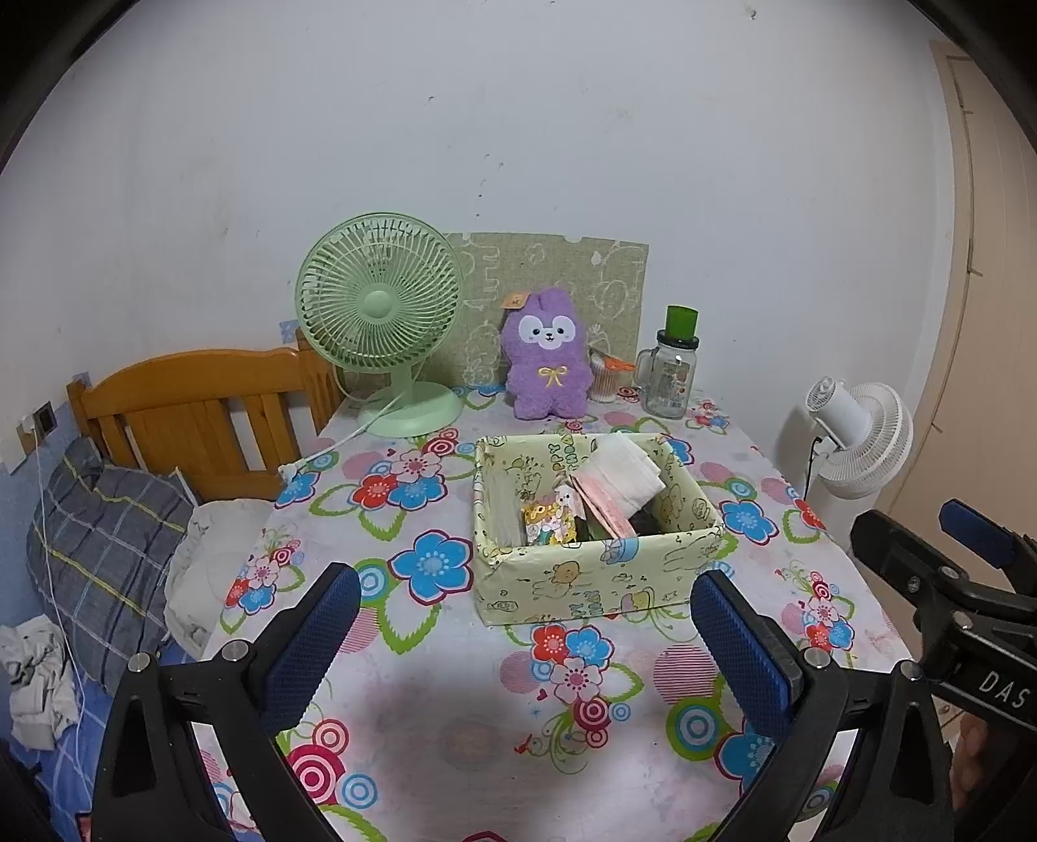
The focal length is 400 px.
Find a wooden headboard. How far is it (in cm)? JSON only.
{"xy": [195, 409], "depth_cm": 66.2}
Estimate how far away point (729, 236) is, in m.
0.61
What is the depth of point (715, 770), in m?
0.20
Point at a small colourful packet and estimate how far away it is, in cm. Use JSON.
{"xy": [551, 519], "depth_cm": 33.3}
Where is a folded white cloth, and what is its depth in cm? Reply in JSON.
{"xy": [626, 470], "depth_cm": 36.3}
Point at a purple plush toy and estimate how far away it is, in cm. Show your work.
Position in the image: (548, 353)
Edge pixels: (508, 359), (587, 350)
Span in pixels = √((587 − 508)² + (359 − 350)²) = 80 px
Physical span ≈ 13.0 cm
Distance = focal length × physical span ÷ span in pixels = 400 × 13.0 ÷ 80 = 65.0 cm
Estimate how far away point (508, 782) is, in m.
0.20
